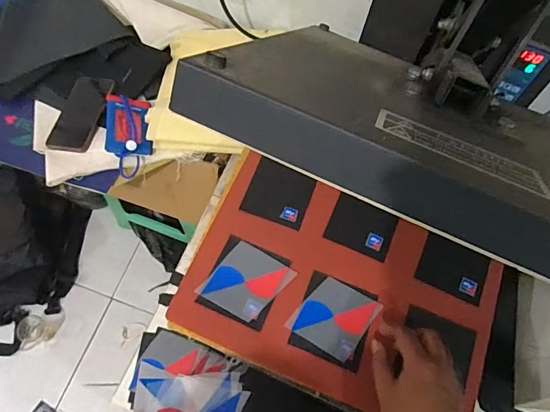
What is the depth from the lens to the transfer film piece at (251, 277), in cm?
53.0
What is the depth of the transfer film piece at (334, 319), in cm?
52.1
